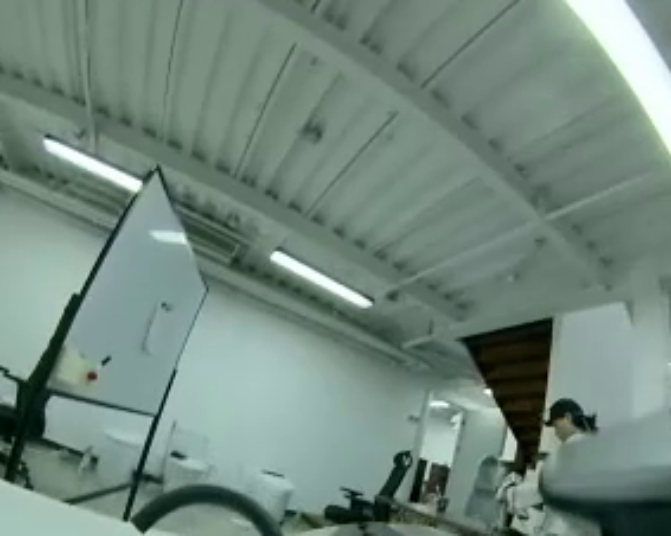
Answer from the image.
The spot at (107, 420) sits ten feet from the camera.
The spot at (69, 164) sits eleven feet from the camera.
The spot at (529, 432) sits thirteen feet from the camera.
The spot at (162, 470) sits eleven feet from the camera.
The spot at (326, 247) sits eleven feet from the camera.
